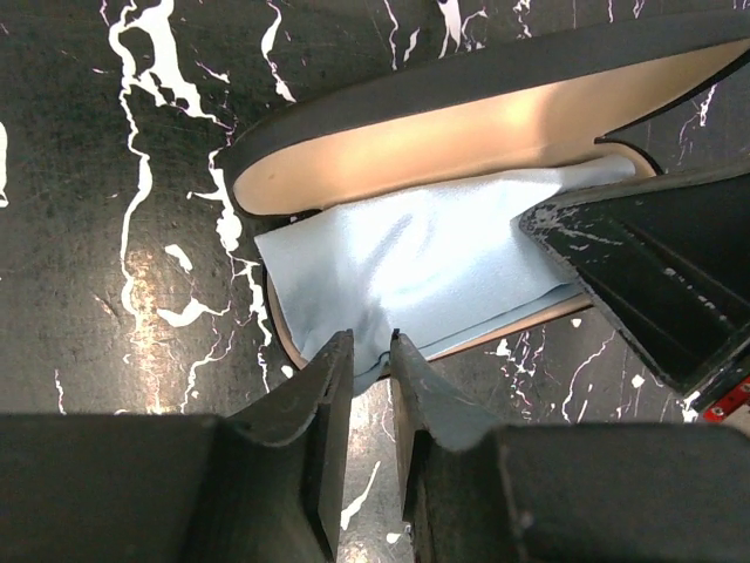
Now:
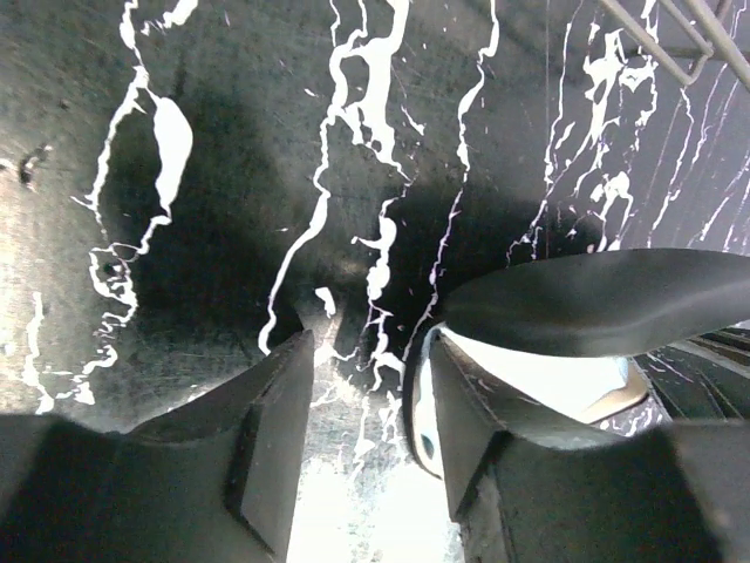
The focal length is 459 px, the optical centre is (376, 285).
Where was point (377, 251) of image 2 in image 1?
[218, 200]
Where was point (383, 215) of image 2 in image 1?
[213, 166]
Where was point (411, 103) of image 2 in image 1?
[206, 56]
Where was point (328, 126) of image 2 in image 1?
[126, 95]
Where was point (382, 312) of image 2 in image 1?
[247, 263]
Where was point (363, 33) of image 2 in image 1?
[133, 7]
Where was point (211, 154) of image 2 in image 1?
[25, 140]
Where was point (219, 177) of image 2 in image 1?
[40, 160]
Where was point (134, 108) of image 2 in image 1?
out of view
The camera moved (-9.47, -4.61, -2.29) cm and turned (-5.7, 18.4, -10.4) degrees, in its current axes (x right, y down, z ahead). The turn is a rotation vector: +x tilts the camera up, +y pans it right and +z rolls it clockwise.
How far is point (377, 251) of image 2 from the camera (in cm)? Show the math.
Same point in image 1: (218, 200)
Lens distortion: small
Without the rotation = (218, 200) rotated by (5.7, -18.4, 10.4) degrees = (46, 82)
Parallax in x = 46 − 377 = -331 px
Pixels from centre = 46 − 376 = -330 px
Depth = (focal length × move right − pixels from centre × move ahead) / parallax = (459 × (-9.47) − (-330) × (-2.29)) / (-331) = (-4346.73 − 755.7) / (-331) = -5102.43 / (-331) = 15.4 cm
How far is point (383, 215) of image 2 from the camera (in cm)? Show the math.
Same point in image 1: (213, 166)
Lens distortion: small
Without the rotation = (213, 166) rotated by (5.7, -18.4, 10.4) degrees = (45, 38)
Parallax in x = 45 − 383 = -338 px
Pixels from centre = 45 − 376 = -331 px
Depth = (focal length × move right − pixels from centre × move ahead) / parallax = (459 × (-9.47) − (-331) × (-2.29)) / (-338) = (-4346.73 − 757.99) / (-338) = -5104.72 / (-338) = 15.1 cm
